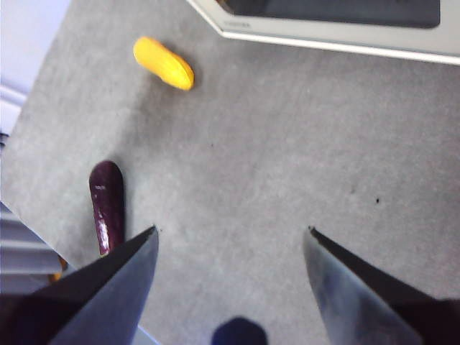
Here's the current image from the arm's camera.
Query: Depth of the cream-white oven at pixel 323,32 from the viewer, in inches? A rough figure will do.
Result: 13 in
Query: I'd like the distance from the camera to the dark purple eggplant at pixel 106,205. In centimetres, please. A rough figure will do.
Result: 46 cm
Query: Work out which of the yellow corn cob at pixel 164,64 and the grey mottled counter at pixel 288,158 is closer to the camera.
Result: the grey mottled counter
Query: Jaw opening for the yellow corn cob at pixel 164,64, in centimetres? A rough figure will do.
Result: 4 cm
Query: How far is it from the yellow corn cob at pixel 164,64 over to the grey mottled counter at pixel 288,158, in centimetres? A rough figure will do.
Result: 23 cm
